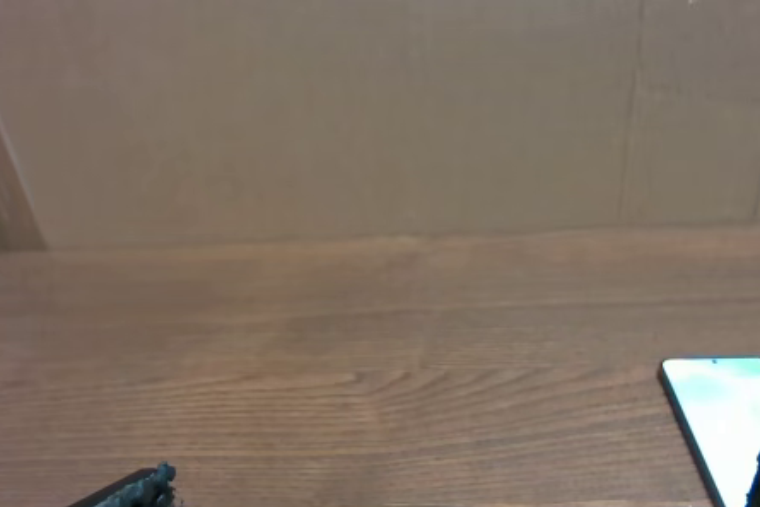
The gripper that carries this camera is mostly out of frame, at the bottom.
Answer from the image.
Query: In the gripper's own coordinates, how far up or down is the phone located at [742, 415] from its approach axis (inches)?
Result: Down: 5.3 inches
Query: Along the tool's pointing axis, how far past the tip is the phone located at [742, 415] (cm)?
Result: ~20.0 centimetres
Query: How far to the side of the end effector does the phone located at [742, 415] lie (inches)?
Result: Right: 7.1 inches
